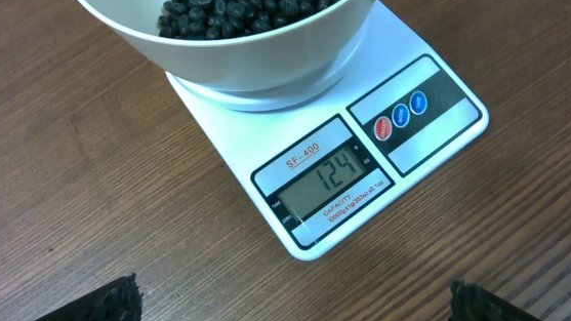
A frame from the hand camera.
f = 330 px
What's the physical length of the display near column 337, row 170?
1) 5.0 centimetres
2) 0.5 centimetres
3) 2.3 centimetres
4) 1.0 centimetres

1

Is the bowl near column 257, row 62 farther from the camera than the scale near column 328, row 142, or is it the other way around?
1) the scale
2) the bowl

1

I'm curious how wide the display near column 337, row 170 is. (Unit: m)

0.021 metres

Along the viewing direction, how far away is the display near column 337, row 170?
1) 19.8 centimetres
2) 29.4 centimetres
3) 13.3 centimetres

1

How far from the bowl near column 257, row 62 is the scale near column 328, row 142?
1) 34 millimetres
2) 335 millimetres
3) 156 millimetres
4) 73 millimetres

4

